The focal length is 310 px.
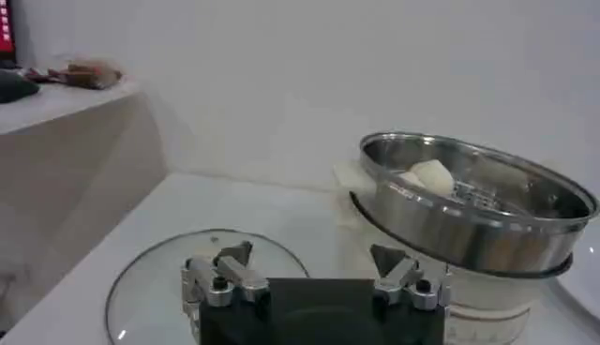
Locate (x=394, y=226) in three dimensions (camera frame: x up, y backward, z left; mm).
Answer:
(-62, -362, -113)

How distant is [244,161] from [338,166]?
38.9 centimetres

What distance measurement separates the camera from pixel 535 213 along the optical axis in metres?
0.46

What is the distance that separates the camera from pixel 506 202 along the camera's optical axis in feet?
1.63

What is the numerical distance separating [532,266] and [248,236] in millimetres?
422

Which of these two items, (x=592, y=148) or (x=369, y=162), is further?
(x=592, y=148)

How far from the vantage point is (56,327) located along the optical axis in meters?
0.38

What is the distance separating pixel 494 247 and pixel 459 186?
246 mm

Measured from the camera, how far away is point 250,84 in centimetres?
68.4

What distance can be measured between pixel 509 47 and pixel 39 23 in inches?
38.69

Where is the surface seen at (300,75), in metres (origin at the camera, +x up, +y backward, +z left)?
(0.210, -0.666, -0.005)

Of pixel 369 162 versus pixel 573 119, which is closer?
pixel 369 162

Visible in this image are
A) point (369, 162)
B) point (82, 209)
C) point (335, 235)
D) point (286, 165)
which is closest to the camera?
point (369, 162)

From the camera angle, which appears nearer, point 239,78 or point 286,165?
point 239,78

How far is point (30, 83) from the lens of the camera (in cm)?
49.8

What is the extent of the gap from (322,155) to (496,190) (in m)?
0.36

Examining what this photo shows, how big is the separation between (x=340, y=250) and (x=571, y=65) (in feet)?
1.93

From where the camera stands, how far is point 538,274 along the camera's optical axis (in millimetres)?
320

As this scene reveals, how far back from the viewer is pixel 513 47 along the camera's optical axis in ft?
2.00

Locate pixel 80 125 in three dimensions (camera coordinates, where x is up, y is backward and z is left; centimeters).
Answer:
(11.9, -76.1, 54.0)

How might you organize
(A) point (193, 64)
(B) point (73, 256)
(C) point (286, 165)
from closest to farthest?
(A) point (193, 64), (C) point (286, 165), (B) point (73, 256)

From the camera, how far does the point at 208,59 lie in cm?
66.8

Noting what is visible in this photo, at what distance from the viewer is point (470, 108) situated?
2.182 ft
